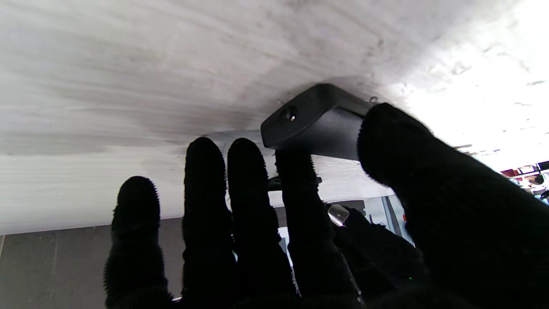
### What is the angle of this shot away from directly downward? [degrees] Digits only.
72

